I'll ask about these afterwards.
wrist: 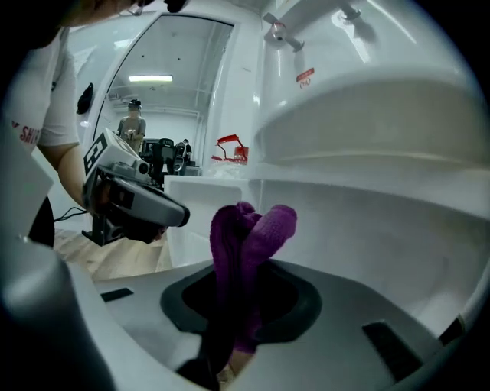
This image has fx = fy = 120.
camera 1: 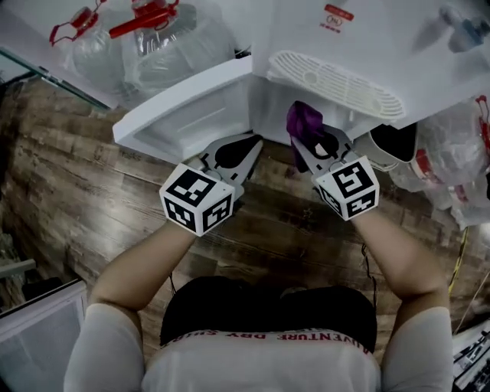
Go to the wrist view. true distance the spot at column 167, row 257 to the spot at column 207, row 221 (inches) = 14
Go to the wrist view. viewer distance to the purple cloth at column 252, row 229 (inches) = 3
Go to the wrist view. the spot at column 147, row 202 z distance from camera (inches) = 4
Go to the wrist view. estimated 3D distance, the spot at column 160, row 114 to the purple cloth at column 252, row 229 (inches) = 212
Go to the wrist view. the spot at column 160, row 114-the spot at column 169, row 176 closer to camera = spot at column 169, row 176
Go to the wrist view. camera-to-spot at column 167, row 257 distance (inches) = 17
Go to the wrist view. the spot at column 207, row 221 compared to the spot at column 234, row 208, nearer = spot at column 234, row 208
